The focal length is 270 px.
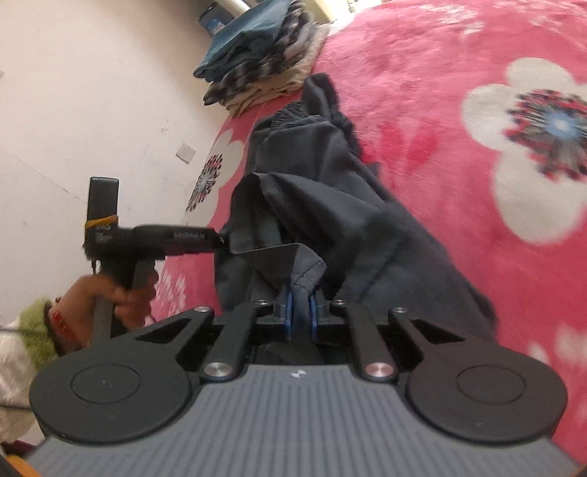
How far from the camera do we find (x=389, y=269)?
0.165 meters

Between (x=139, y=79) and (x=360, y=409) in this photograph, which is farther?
(x=139, y=79)

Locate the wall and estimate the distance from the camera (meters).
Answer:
(91, 91), 0.852 meters

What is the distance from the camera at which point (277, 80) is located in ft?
1.523

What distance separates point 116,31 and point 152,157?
734mm

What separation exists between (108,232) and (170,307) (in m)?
0.236

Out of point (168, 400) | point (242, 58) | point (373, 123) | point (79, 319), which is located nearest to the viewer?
point (168, 400)

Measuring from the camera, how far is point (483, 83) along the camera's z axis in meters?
0.237

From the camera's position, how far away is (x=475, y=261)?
0.180m

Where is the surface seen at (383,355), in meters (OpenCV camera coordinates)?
(0.021, 0.033, 0.062)

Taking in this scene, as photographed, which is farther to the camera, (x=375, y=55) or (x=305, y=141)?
(x=375, y=55)

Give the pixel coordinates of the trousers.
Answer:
(330, 205)

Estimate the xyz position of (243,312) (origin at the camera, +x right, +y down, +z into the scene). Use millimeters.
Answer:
(-19, 29, 88)

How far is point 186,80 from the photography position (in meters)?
1.224

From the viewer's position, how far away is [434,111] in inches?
10.48

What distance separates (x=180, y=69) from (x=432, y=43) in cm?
132.9

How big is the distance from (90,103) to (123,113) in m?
0.184

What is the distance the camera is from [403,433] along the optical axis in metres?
0.037

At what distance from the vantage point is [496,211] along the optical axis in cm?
18.3
